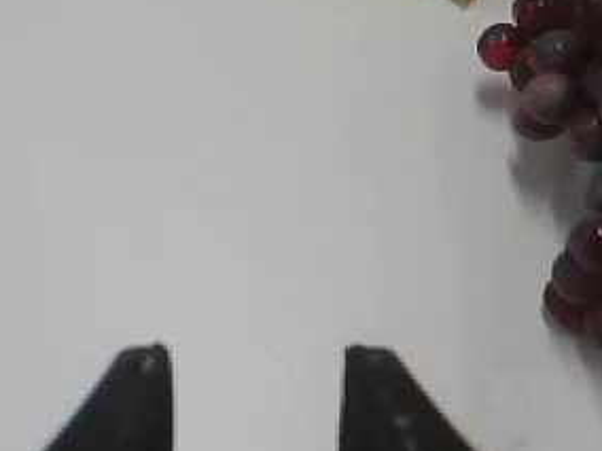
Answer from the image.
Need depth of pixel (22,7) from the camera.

0.427m

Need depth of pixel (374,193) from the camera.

0.370m

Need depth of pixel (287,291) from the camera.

0.351m

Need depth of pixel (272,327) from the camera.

0.345m

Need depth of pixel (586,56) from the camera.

0.339m

